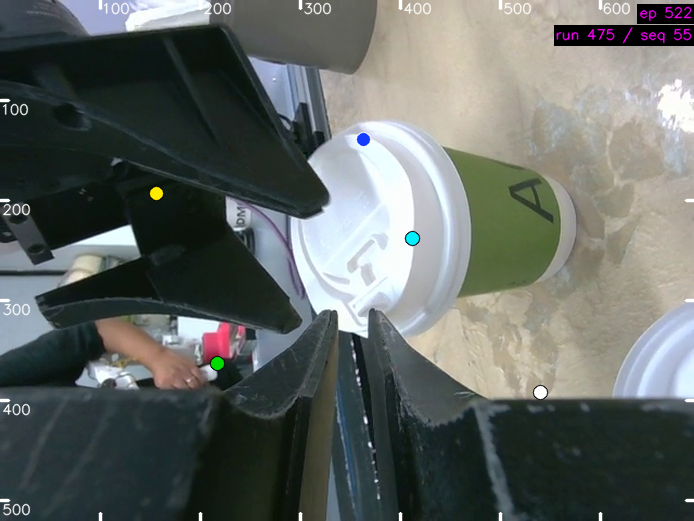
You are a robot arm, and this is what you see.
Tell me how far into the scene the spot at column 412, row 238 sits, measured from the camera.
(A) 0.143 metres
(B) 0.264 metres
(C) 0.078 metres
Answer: (A)
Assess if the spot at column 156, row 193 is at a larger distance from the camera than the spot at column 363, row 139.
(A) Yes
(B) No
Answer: (A)
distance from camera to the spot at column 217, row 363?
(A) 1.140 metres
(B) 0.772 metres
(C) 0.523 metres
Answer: (A)
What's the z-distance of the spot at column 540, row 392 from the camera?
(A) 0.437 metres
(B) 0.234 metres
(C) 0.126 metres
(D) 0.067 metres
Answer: (B)
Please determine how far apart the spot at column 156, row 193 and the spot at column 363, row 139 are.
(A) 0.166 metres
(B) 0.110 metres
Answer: (B)
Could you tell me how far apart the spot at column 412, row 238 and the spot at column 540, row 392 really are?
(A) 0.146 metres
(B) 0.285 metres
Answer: (A)
